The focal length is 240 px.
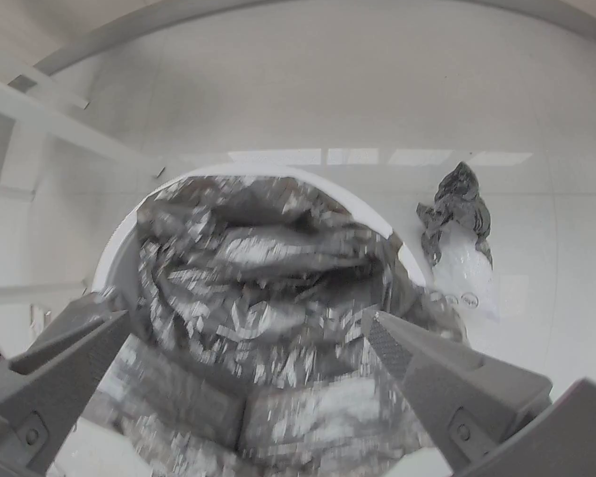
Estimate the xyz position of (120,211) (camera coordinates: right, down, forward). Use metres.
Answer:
(-0.363, -0.045, 0.415)

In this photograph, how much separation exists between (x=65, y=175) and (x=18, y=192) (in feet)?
0.630

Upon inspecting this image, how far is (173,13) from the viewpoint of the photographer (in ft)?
1.263

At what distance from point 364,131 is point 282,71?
0.192 meters

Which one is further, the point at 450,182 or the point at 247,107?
the point at 247,107

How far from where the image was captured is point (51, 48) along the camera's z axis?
1.020 ft

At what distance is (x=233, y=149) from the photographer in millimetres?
395

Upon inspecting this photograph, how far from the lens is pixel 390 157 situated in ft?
1.222

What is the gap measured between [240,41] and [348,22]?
0.229 metres

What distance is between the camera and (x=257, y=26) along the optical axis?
39.7cm

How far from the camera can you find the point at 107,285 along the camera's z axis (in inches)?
5.71

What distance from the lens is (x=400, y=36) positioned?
37.2cm

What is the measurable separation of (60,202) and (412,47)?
885 millimetres

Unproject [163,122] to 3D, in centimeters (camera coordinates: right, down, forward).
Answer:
(-27.0, -23.5, 41.1)

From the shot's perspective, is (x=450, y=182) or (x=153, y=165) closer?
(x=450, y=182)

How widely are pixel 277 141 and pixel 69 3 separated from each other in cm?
58.1

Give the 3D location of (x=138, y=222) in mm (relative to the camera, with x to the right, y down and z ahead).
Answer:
(-108, -8, 144)

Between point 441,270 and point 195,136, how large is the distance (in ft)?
1.510

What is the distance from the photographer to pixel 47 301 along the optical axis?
0.428m

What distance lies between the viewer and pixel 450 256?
318 millimetres

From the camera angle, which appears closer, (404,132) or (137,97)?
(404,132)
